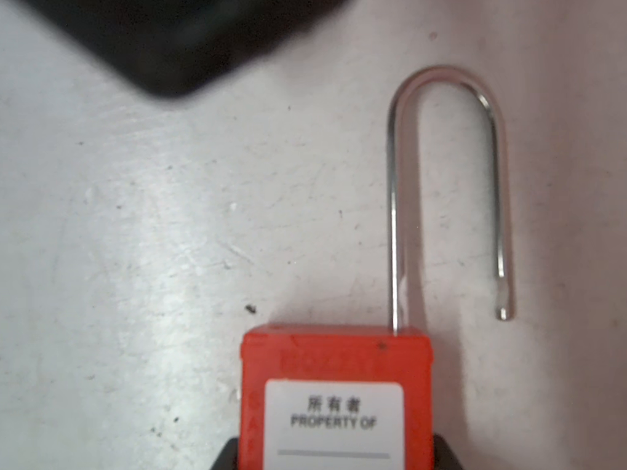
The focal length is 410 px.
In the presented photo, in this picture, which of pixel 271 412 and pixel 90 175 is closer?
pixel 271 412

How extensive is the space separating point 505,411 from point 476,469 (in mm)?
14

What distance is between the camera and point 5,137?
0.382 ft

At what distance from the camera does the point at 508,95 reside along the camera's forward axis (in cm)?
10.2

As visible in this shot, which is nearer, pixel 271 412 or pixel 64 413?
pixel 271 412

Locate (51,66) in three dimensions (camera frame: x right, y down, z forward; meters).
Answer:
(-0.072, -0.044, 0.116)

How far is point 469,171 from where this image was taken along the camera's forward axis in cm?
10.2

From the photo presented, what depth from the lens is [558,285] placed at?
3.84 inches

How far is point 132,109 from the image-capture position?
0.370 feet

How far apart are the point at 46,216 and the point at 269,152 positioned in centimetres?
6.2

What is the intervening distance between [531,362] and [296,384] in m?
0.057

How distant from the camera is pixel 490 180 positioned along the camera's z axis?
101mm

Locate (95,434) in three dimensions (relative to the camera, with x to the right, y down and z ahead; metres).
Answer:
(-0.055, 0.047, 0.108)

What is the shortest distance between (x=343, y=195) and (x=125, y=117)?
62 mm

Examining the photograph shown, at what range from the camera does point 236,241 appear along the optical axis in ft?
0.351

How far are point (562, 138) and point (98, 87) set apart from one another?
12.2 centimetres

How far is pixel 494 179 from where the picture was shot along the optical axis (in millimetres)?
101

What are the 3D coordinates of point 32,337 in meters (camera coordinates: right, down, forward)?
(-0.073, 0.025, 0.112)

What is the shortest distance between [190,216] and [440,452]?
78 mm

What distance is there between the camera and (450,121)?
103 millimetres
